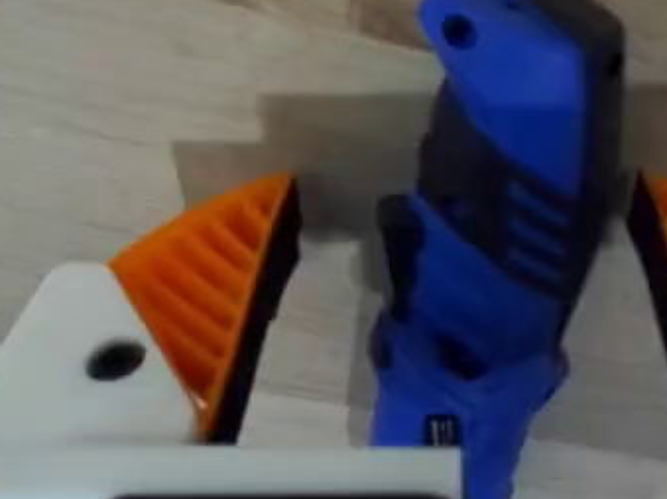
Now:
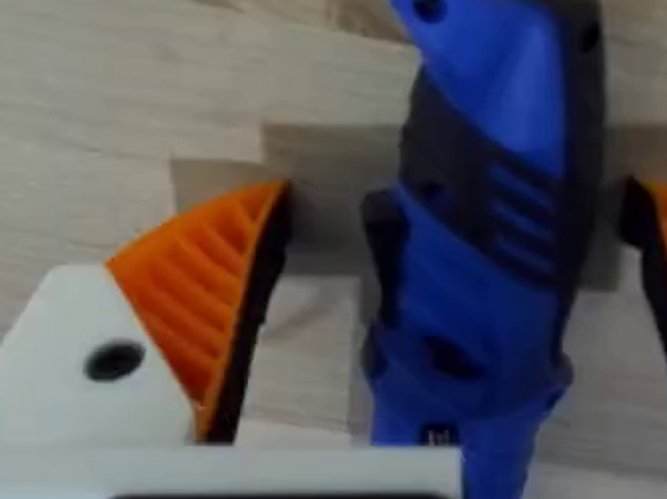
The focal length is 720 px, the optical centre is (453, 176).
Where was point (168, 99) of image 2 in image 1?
[184, 92]
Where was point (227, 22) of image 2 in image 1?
[247, 21]
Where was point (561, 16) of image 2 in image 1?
[588, 49]
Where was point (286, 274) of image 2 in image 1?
[298, 266]
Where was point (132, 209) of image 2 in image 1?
[145, 196]
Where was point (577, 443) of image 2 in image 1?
[566, 422]
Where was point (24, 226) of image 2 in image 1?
[36, 208]
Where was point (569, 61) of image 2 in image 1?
[592, 89]
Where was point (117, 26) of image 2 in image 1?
[135, 20]
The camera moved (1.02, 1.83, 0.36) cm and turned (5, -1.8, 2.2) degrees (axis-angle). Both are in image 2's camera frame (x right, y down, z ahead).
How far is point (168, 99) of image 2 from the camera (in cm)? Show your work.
In image 1: (184, 92)
Lens distortion: small
With the camera's turn undone = (184, 92) rotated by (-5, 1.8, -2.2) degrees = (209, 166)
Disparity in y = 166 - 99 = 67 px
Pixels from centre = 166 - 176 = -10 px
Depth = (focal length · move down - pixels from centre · move ahead) / disparity = (720 · 1.83 - (-10) · 0.36) / 67 = (1317.6 - (-3.6)) / 67 = 1321.2 / 67 = 19.7 cm
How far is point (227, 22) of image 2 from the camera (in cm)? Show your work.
In image 1: (247, 21)
Lens distortion: small
With the camera's turn undone = (247, 21) rotated by (-5, 1.8, -2.2) degrees = (270, 94)
Disparity in y = 94 - 22 = 72 px
Pixels from centre = 94 - 176 = -82 px
Depth = (focal length · move down - pixels from centre · move ahead) / disparity = (720 · 1.83 - (-82) · 0.36) / 72 = (1317.6 - (-29.52)) / 72 = 1347.12 / 72 = 18.7 cm
